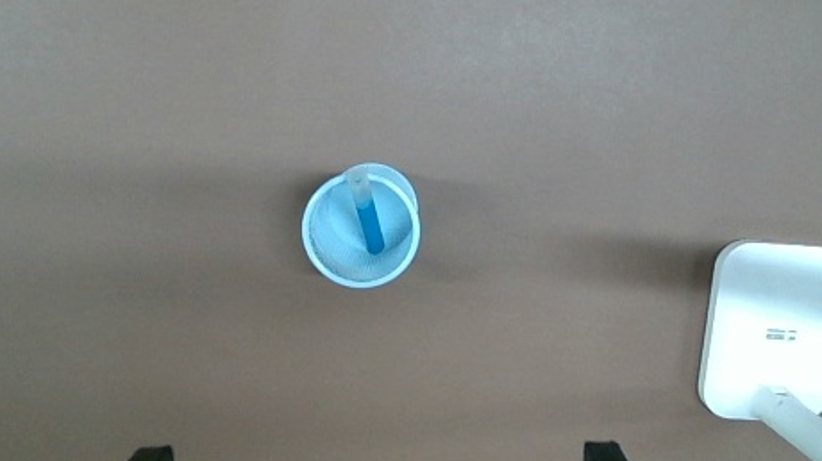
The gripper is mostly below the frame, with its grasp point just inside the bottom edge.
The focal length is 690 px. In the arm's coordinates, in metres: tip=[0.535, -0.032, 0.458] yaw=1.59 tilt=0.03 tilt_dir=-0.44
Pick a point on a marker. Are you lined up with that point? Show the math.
Marker: at (370, 224)
Where the gripper would land: (413, 213)
Gap right in the image ~ -0.038 m
Gap up in the image ~ -0.019 m
Image right, in the arm's axes = (cos(yaw), sin(yaw)) = (cos(1.59), sin(1.59)) = (-0.019, 1.000)
Image up, in the arm's axes = (-sin(yaw), cos(yaw)) = (-1.000, -0.019)
Move = gap right * image right + gap up * image up = -0.038 * (-0.019, 1.000) + (-0.019) * (-1.000, -0.019) = (0.020, -0.038) m
Target = tip + move = (0.535, -0.032) + (0.020, -0.038) = (0.555, -0.070) m
Length of the move = sqrt(0.020**2 + (-0.038)**2) = 0.043 m
Lined up (within 0.02 m)? 0.043 >= 0.02, so no
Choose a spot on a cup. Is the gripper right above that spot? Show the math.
Cup: at (329, 240)
Where the gripper would land: (413, 213)
Gap right in the image ~ -0.073 m
Gap up in the image ~ -0.031 m
Image right, in the arm's axes = (cos(yaw), sin(yaw)) = (cos(1.59), sin(1.59)) = (-0.019, 1.000)
Image up, in the arm's axes = (-sin(yaw), cos(yaw)) = (-1.000, -0.019)
Move = gap right * image right + gap up * image up = -0.073 * (-0.019, 1.000) + (-0.031) * (-1.000, -0.019) = (0.032, -0.072) m
Target = tip + move = (0.535, -0.032) + (0.032, -0.072) = (0.567, -0.104) m
Length of the move = sqrt(0.032**2 + (-0.072)**2) = 0.079 m
Lined up (within 0.02 m)? 0.079 >= 0.02, so no
